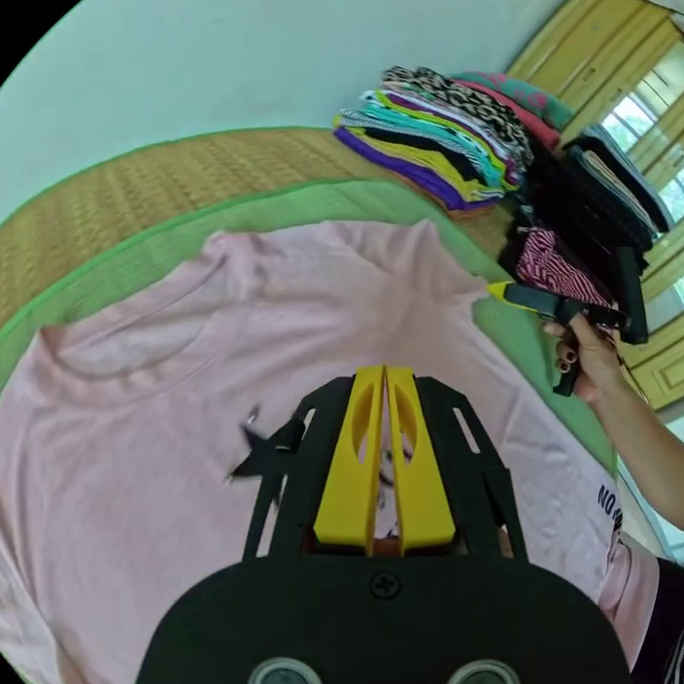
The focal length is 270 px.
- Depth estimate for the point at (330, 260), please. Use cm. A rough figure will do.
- 35 centimetres.
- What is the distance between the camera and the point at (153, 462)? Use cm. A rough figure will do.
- 18 centimetres.
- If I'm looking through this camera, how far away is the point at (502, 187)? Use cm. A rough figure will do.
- 63 centimetres.
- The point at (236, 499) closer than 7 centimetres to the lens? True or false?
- False.
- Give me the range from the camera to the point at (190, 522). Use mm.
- 164 millimetres.
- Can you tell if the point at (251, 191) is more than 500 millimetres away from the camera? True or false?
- False.
